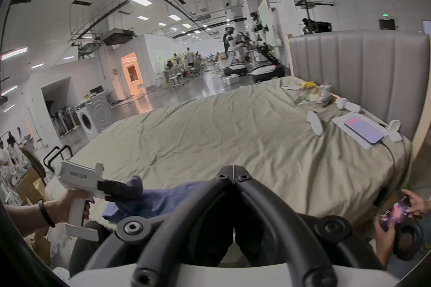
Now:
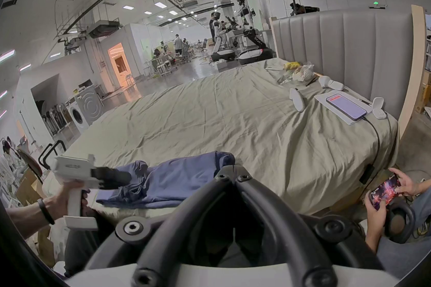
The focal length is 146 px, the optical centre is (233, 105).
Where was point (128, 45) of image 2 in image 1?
[141, 55]
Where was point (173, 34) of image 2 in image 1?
[185, 47]
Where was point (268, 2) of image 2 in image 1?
[281, 17]
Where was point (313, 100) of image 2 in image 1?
[331, 124]
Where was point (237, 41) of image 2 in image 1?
[249, 56]
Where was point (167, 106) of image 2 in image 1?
[181, 123]
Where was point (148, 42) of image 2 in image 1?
[161, 53]
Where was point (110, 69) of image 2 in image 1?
[122, 77]
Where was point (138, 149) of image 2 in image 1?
[151, 167]
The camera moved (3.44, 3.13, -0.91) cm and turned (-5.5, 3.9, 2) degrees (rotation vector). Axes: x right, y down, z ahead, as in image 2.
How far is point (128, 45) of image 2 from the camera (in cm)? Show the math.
Same point in image 1: (141, 55)
Lens distortion: too large to triangulate
Depth ≈ 567.1 cm
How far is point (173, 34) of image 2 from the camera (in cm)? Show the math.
Same point in image 1: (185, 47)
Lens distortion: too large to triangulate
Depth ≈ 669.3 cm
